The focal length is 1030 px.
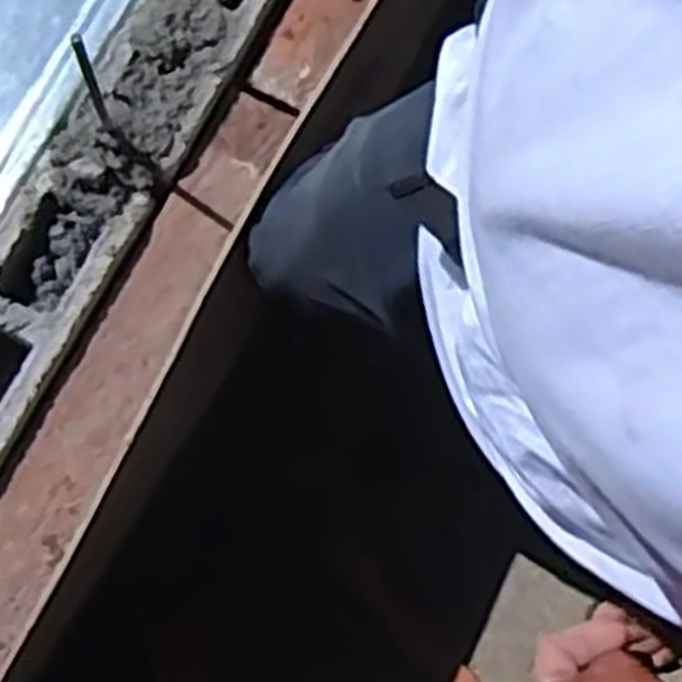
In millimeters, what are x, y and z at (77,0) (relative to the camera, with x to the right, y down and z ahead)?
(-223, -287, 853)

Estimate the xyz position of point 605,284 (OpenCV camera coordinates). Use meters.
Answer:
(0.073, -0.016, 0.295)

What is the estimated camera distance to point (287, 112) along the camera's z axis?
2.772 feet

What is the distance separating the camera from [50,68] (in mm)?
831

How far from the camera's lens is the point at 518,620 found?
1.164 m

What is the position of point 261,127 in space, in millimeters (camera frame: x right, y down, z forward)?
(-68, -177, 849)

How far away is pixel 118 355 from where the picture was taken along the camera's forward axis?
0.797 m

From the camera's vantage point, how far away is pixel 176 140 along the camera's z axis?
32.18 inches

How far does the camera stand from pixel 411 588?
4.392 ft

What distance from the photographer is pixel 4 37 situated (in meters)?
0.827

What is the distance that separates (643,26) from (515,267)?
0.093 meters

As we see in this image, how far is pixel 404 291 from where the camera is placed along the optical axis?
58.6 centimetres

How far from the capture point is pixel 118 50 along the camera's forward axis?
2.681 feet
